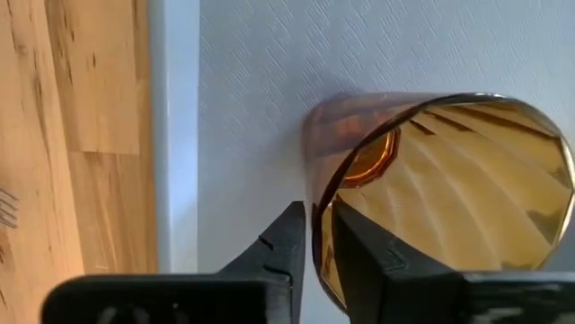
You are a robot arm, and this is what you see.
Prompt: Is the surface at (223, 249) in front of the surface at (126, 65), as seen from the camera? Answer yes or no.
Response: No

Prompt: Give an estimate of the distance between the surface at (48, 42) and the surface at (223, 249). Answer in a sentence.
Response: It comes to 16.7 cm.

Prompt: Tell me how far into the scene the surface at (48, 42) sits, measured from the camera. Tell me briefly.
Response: Looks like 16.1 cm.

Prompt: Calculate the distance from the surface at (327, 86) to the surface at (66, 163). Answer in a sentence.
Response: They're about 17.4 cm apart.

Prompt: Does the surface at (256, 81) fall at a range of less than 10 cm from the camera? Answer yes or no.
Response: No

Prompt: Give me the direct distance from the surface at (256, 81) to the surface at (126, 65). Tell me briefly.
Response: 7.6 cm

